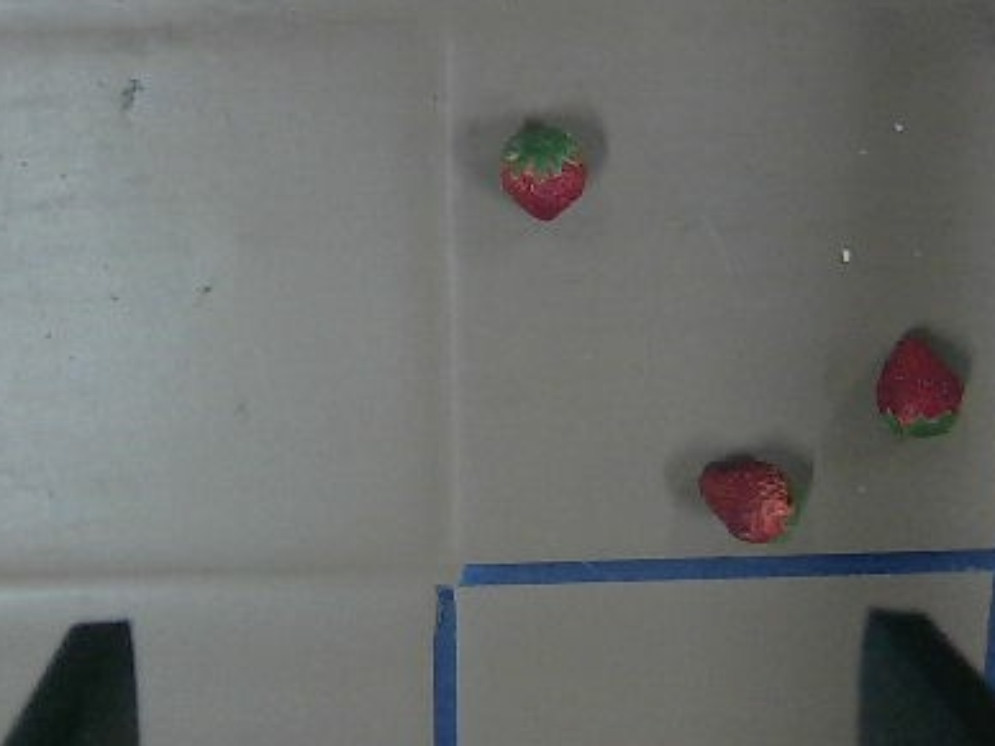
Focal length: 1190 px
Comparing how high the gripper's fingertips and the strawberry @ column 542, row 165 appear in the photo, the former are lower.
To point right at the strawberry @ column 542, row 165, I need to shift 3.8 centimetres to the right and 5.1 centimetres up.
